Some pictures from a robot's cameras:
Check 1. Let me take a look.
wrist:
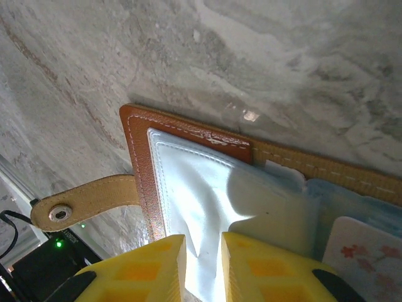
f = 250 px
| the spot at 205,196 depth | 8.7 centimeters. |
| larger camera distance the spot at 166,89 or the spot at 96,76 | The spot at 96,76. |
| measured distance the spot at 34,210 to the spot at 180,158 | 7.2 centimeters. |
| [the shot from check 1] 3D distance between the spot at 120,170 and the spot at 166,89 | 7.0 centimeters. |
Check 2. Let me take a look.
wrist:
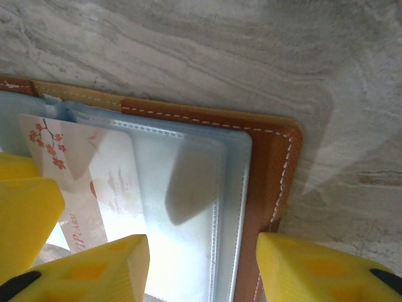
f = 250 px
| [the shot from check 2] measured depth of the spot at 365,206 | 7.4 centimeters. |
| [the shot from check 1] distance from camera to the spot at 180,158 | 8.6 centimeters. |
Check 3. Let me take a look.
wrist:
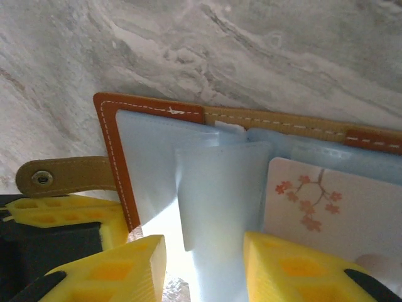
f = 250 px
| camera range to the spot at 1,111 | 20.0 centimeters. |
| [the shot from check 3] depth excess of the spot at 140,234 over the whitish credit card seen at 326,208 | 6.6 centimeters. |
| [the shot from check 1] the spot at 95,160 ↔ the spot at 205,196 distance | 9.5 centimeters. |
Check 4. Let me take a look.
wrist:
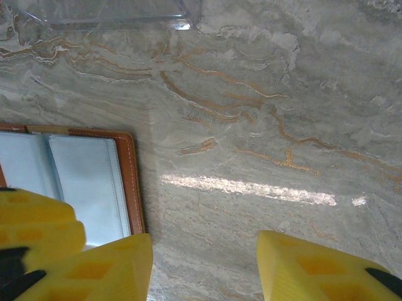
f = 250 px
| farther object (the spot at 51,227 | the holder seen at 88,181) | The holder seen at 88,181. |
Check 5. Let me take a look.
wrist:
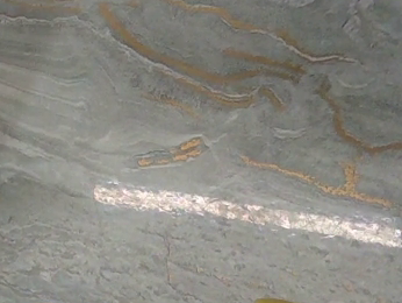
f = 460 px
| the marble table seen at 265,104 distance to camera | 13.1 centimeters. |
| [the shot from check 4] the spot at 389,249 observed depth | 13.1 centimeters. |
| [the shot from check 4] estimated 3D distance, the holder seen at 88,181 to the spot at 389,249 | 19.4 centimeters. |
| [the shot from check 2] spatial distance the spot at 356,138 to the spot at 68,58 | 9.7 centimeters. |
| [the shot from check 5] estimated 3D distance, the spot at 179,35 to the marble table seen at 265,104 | 3.1 centimeters. |
